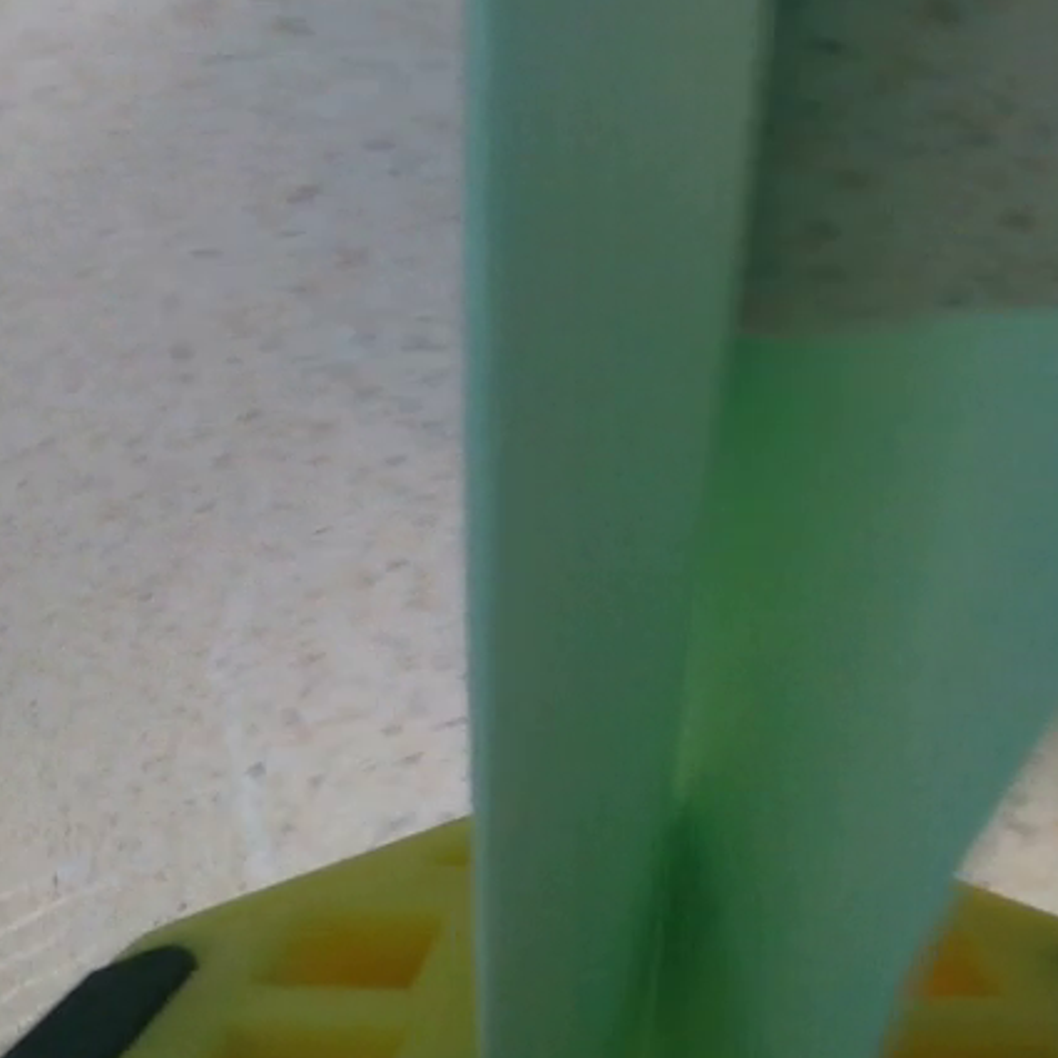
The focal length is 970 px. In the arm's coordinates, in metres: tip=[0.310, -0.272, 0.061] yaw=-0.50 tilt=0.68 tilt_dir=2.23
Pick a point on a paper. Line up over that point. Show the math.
Paper: at (944, 494)
Where the gripper would land: (851, 679)
Error right in the image ≈ 0.012 m
Error up in the image ≈ 0.027 m
Image right, in the arm's axes = (cos(yaw), sin(yaw)) = (cos(-0.50), sin(-0.50)) = (0.878, -0.479)
Image up, in the arm's axes = (-sin(yaw), cos(yaw)) = (0.479, 0.878)
Move = error right × image right + error up × image up = 0.012 × (0.878, -0.479) + 0.027 × (0.479, 0.878) = (0.023, 0.018) m
New position = tip + move = (0.310, -0.272) + (0.023, 0.018) = (0.333, -0.254) m
Distance to move = √(0.023² + 0.018²) = 0.029 m
Lined up before the move (within 0.02 m)? 0.029 ≥ 0.02, so no
